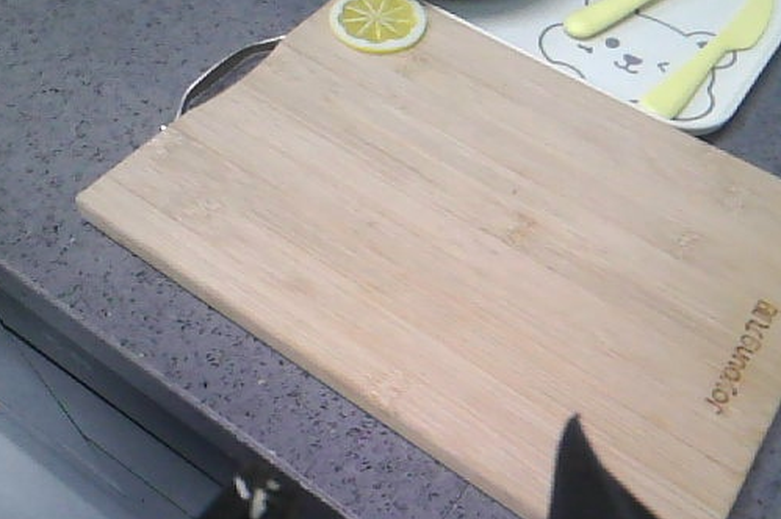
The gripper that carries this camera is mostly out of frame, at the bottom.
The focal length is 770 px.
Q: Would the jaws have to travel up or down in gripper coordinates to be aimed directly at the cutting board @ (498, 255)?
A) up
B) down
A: B
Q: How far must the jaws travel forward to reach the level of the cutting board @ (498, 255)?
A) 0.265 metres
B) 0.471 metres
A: A
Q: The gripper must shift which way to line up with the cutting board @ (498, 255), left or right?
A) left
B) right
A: B
